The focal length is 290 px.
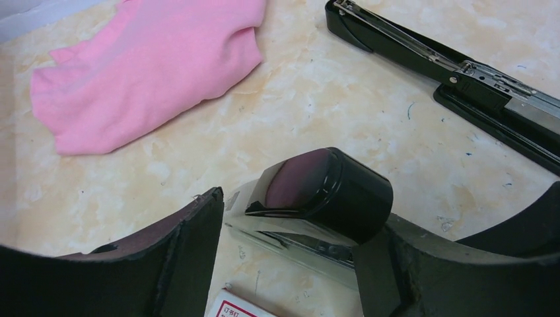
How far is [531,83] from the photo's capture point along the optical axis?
0.800 feet

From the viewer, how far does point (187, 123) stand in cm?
28.1

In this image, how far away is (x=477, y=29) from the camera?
27.5cm

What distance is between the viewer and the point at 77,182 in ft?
0.89

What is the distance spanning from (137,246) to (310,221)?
51 millimetres

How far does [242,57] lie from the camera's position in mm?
275

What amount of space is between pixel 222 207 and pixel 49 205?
22.8cm

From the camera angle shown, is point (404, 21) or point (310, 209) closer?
point (310, 209)

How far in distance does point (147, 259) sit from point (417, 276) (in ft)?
0.21

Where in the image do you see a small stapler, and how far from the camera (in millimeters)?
(343, 191), 88 millimeters

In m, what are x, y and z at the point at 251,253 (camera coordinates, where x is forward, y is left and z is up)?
(0.221, 0.025, -0.074)

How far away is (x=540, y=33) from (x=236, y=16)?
0.29m

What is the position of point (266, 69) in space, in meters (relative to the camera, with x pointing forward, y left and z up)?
(0.294, 0.019, 0.092)

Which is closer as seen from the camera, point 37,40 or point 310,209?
point 310,209

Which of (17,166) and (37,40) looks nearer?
(17,166)

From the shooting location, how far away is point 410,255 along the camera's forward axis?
0.242 ft

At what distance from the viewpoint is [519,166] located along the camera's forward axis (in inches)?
8.55

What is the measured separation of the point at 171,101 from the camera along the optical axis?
0.863ft

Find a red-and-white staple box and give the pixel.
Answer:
(234,310)
